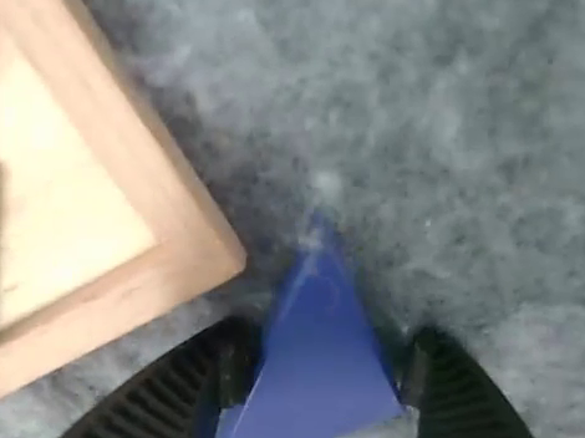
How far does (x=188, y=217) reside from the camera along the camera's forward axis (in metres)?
0.10

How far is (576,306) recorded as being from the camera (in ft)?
0.38

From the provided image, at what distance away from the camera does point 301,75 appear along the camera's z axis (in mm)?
99

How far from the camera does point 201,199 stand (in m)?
0.10

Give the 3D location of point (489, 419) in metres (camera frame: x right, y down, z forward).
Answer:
(0.033, 0.034, 0.093)

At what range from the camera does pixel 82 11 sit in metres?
0.09

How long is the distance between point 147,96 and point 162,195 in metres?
0.02

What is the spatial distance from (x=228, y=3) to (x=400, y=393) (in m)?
0.08

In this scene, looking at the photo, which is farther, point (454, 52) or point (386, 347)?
point (386, 347)

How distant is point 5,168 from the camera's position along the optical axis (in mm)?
104

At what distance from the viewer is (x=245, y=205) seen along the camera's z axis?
109mm

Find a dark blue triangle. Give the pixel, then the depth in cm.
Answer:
(314, 351), 11.2 cm

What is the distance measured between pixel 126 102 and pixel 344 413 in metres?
0.08

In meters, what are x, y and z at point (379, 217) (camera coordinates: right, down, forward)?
(0.017, 0.000, 0.109)

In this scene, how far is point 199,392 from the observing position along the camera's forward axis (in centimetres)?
9.8

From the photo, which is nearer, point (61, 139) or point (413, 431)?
point (61, 139)

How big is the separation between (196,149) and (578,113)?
6.8cm

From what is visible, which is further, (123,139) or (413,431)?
(413,431)
